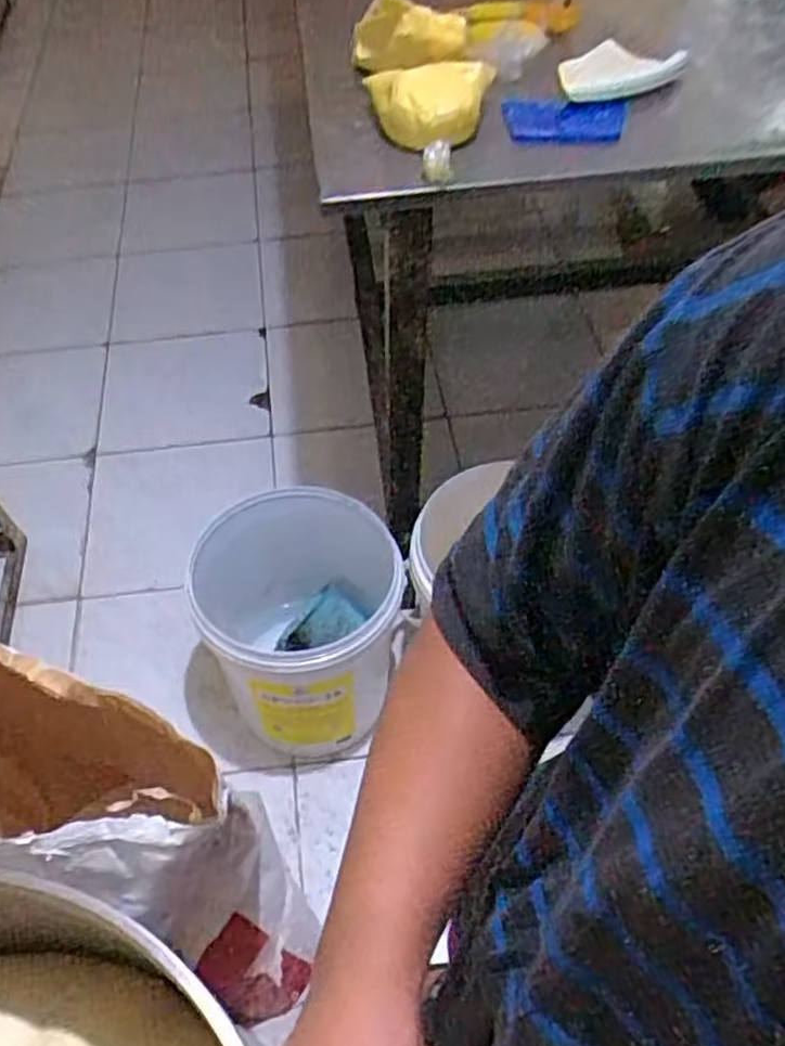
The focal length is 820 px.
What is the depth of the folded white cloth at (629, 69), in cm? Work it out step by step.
Endpoints: (557, 78), (688, 59)
Real size ≈ 14.3 cm
Size in pixels = √((688 - 557)² + (78 - 59)²) = 132 px
Distance from the camera = focal length × real size / size in pixels = 820 × 14.3 / 132 = 88.8 cm
